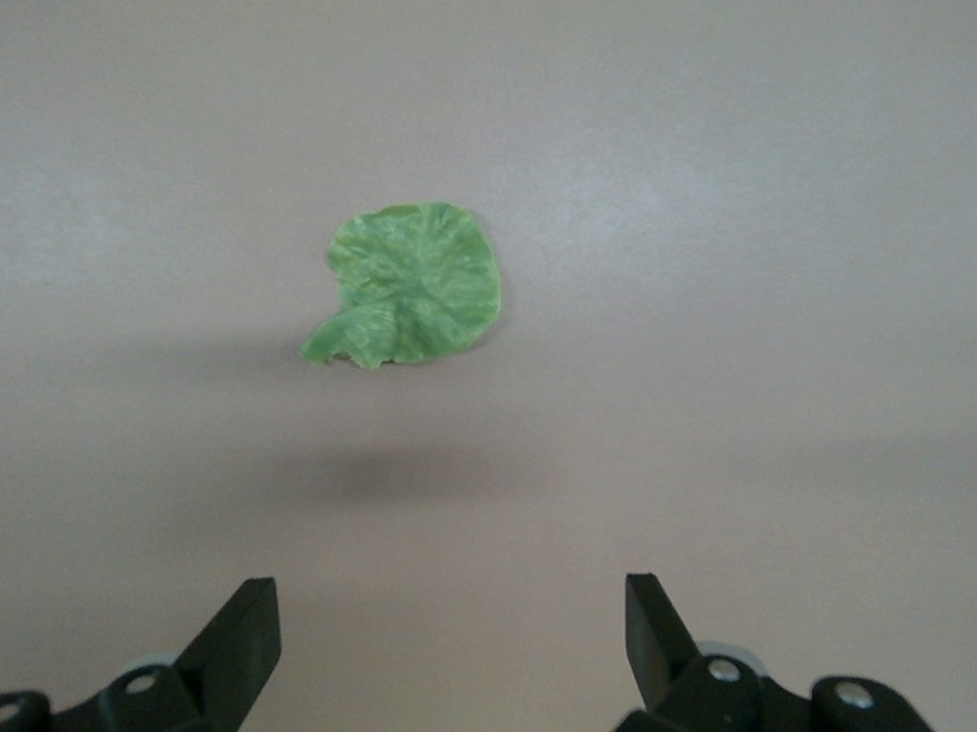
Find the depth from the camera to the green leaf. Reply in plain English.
38.5 cm.

